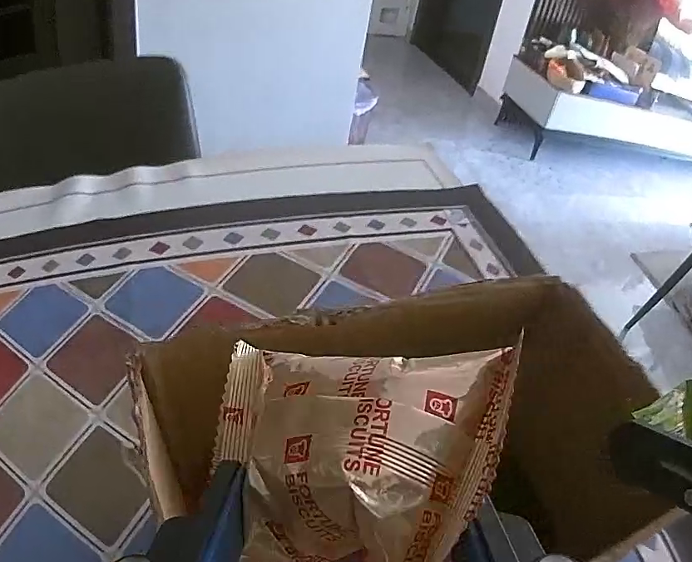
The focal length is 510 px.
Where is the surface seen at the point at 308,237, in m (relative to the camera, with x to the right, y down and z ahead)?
(-0.037, -0.043, 0.500)

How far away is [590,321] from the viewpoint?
259mm

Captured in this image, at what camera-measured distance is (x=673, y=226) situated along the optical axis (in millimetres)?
2162

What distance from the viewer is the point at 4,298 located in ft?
1.291

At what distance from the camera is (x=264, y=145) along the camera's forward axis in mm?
1446

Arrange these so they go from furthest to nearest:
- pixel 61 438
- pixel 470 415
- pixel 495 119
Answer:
pixel 495 119 > pixel 61 438 > pixel 470 415

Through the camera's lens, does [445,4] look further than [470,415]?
Yes

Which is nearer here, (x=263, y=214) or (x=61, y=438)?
(x=61, y=438)

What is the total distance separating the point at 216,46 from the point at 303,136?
39.7 cm

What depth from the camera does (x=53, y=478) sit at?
0.289 m

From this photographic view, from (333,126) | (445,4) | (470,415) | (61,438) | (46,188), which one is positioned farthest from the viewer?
(445,4)

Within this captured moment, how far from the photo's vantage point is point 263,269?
459mm

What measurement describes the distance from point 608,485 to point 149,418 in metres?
0.248

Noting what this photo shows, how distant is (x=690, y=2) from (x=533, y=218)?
1.788 metres

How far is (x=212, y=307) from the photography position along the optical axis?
1.374ft

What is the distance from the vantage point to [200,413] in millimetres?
242

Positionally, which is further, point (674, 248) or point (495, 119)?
point (495, 119)

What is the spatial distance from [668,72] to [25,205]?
315.7cm

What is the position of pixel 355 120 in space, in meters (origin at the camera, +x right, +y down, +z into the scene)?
(0.036, -0.612, 1.876)

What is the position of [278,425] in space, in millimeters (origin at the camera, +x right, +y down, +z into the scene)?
(-15, 32, 111)

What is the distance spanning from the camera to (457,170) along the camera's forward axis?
6.928 feet

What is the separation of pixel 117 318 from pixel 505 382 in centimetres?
36.5

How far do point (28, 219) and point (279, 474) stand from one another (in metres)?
0.506
